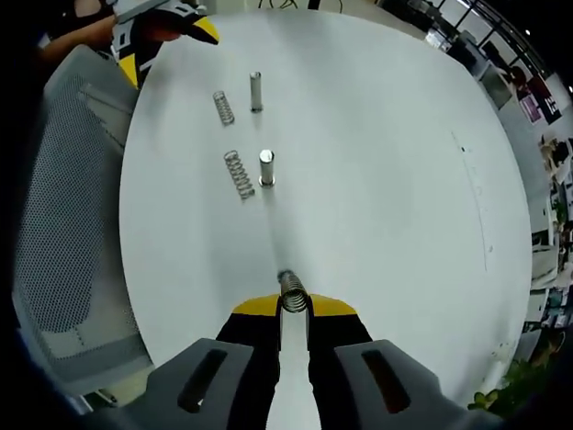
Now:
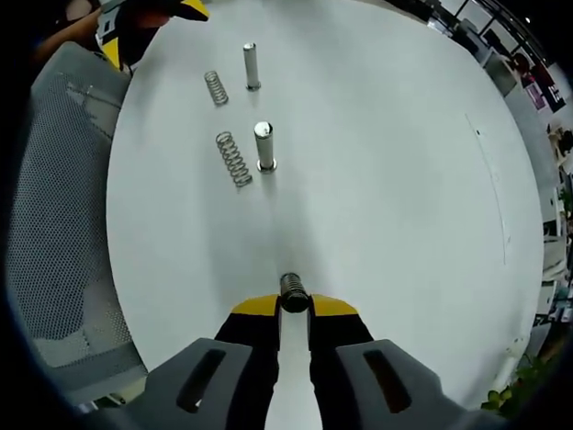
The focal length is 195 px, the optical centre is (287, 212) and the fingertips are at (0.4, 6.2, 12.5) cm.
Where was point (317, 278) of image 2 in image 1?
[311, 280]
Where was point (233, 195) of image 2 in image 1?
[237, 206]
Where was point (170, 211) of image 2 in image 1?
[181, 217]
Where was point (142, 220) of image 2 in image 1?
[154, 225]
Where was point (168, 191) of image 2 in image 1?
[179, 199]
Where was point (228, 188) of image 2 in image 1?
[233, 200]
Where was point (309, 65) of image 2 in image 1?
[308, 88]
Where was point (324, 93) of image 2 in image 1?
[320, 116]
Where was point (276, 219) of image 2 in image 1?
[275, 227]
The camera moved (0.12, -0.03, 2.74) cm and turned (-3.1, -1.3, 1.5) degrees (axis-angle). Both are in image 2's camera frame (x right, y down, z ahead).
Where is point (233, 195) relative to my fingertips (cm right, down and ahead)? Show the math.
Same point in image 1: (237, 206)
Lens distortion: small
Without the rotation = (237, 206) rotated by (3.1, 1.3, -1.5) degrees = (241, 197)
Disparity in x = 241 - 233 = 8 px, too small to triangulate
Estimated depth: about 15.7 cm
Right of the camera: about -4.5 cm
Down from the camera: about -1.5 cm
From the fingertips = (right, down, depth) - fingertips = (-4.5, -1.5, 15.7) - (0.4, 6.2, 12.5) = (-4.9, -7.7, 3.2) cm
Between the fingers? no
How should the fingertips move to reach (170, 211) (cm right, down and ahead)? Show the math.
Same point in image 1: (181, 217)
Lens distortion: too large to triangulate
Estimated depth: about 15.1 cm
Right of the camera: about -10.4 cm
Down from the camera: about -0.1 cm
From the fingertips = (right, down, depth) - fingertips = (-10.4, -0.1, 15.1) - (0.4, 6.2, 12.5) = (-10.8, -6.3, 2.6) cm
Between the fingers? no
